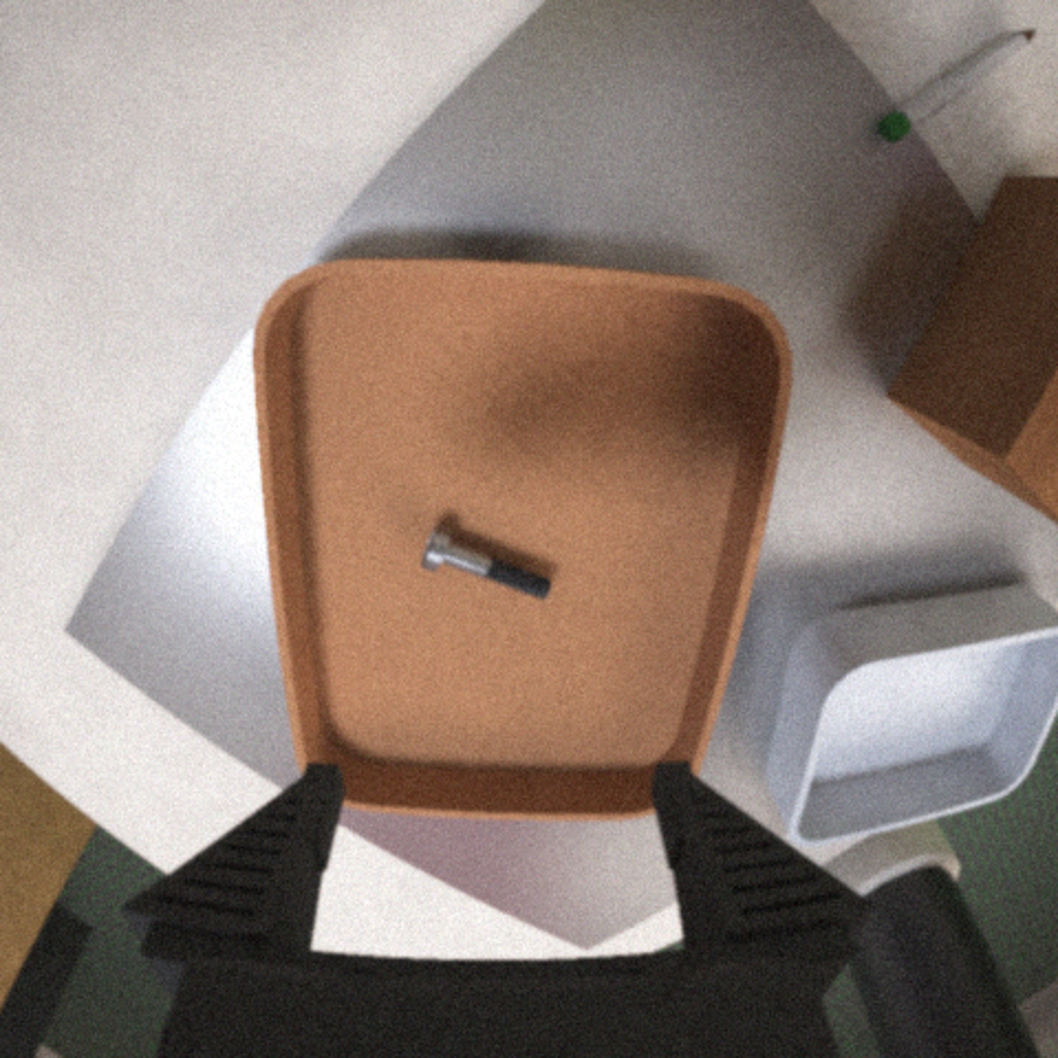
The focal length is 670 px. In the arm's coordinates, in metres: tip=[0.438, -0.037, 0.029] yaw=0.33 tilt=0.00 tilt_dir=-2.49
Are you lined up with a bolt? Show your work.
Bolt: at (481, 565)
Going straight down, the gripper lands at: (498, 538)
Offset right in the image ≈ -0.005 m
Offset up in the image ≈ -0.003 m
Image right, in the arm's axes = (cos(yaw), sin(yaw)) = (cos(0.33), sin(0.33)) = (0.946, 0.324)
Image up, in the arm's axes = (-sin(yaw), cos(yaw)) = (-0.324, 0.946)
Move = offset right · image right + offset up · image up = -0.005 · (0.946, 0.324) + (-0.003) · (-0.324, 0.946) = (-0.004, -0.004) m
New position = tip + move = (0.438, -0.037) + (-0.004, -0.004) = (0.434, -0.041) m
Distance to move = √((-0.004)² + (-0.004)²) = 0.006 m
Lined up (within 0.02 m)? 0.006 < 0.02, so yes
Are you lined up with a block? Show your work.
Block: at (1052, 338)
Going straight down, the gripper lands at: (498, 538)
Offset right in the image ≈ 0.151 m
Offset up in the image ≈ 0.086 m
Image right, in the arm's axes = (cos(yaw), sin(yaw)) = (cos(0.33), sin(0.33)) = (0.946, 0.324)
Image up, in the arm's axes = (-sin(yaw), cos(yaw)) = (-0.324, 0.946)
Move = offset right · image right + offset up · image up = 0.151 · (0.946, 0.324) + 0.086 · (-0.324, 0.946) = (0.115, 0.130) m
New position = tip + move = (0.438, -0.037) + (0.115, 0.130) = (0.553, 0.093) m
Distance to move = √(0.115² + 0.130²) = 0.174 m
Lined up (within 0.02 m)? 0.174 ≥ 0.02, so no
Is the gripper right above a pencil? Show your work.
Pencil: at (953, 84)
Going straight down, the gripper lands at: (498, 538)
Offset right in the image ≈ 0.150 m
Offset up in the image ≈ 0.163 m
Image right, in the arm's axes = (cos(yaw), sin(yaw)) = (cos(0.33), sin(0.33)) = (0.946, 0.324)
Image up, in the arm's axes = (-sin(yaw), cos(yaw)) = (-0.324, 0.946)
Move = offset right · image right + offset up · image up = 0.150 · (0.946, 0.324) + 0.163 · (-0.324, 0.946) = (0.089, 0.203) m
New position = tip + move = (0.438, -0.037) + (0.089, 0.203) = (0.527, 0.166) m
Distance to move = √(0.089² + 0.203²) = 0.222 m
Lined up (within 0.02 m)? 0.222 ≥ 0.02, so no
